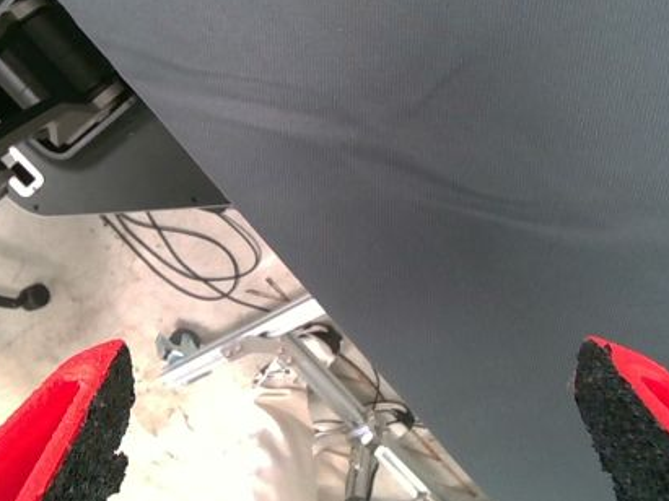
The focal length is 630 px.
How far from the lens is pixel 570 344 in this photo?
259 mm

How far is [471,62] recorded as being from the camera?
0.204m

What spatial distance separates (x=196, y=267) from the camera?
4.835ft

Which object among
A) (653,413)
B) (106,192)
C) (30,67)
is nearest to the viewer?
(653,413)

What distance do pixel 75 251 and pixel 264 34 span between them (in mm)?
1435

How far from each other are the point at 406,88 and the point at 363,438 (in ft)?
4.550

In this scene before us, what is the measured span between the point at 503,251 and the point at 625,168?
2.01 inches

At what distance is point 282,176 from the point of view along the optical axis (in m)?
0.237

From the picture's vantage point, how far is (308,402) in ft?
5.056

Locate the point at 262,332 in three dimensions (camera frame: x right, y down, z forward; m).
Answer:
(-0.164, 0.185, 1.431)

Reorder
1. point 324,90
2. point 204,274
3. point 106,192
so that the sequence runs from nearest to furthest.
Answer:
point 324,90 → point 106,192 → point 204,274

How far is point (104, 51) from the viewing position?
0.717 ft

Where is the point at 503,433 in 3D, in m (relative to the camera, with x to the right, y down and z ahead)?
(0.075, 0.082, 0.291)

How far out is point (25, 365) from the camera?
175.5 centimetres

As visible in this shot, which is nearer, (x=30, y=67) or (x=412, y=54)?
(x=412, y=54)

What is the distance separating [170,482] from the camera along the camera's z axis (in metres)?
1.932

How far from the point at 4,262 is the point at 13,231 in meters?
0.114

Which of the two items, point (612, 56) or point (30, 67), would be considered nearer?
point (612, 56)

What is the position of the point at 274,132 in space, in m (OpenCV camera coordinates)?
(-0.022, -0.043, 0.227)

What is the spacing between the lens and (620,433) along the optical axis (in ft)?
0.289

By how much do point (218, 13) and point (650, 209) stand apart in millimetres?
163

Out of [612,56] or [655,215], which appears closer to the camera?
[612,56]

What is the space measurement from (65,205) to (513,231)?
889 millimetres
